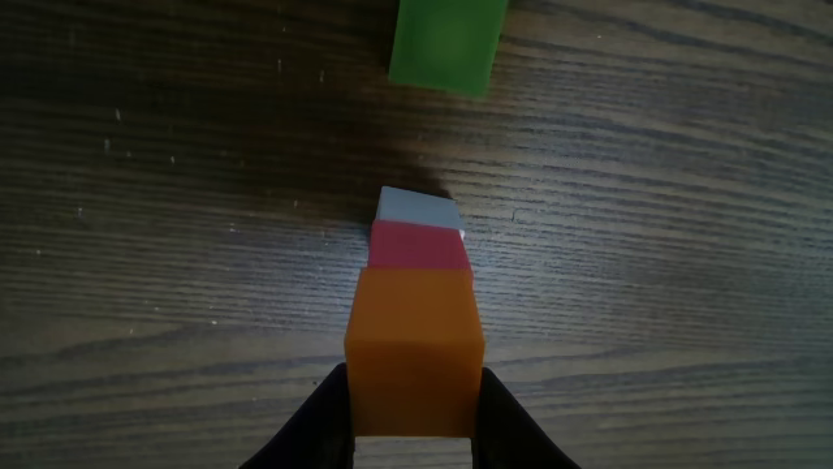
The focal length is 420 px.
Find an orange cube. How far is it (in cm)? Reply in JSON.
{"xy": [415, 331], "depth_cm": 8.1}
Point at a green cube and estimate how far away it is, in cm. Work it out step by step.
Position in the image: (447, 47)
Endpoints: (395, 32), (496, 49)
Apparent size = sqrt((496 - 395)^2 + (49 - 32)^2) = 102 px
Physical size ≈ 2.5 cm
Depth = focal length * physical size / apparent size = 420 * 2.5 / 102 = 10.3 cm
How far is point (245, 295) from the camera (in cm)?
15.9
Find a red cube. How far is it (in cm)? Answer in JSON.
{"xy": [419, 245], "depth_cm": 11.6}
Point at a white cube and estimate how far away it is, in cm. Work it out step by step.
Position in the image: (419, 207)
Endpoints: (379, 203), (458, 215)
Apparent size = sqrt((458 - 379)^2 + (215 - 203)^2) = 80 px
Physical size ≈ 2.6 cm
Depth = focal length * physical size / apparent size = 420 * 2.6 / 80 = 13.7 cm
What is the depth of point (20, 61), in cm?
12.3
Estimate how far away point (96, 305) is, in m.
0.157
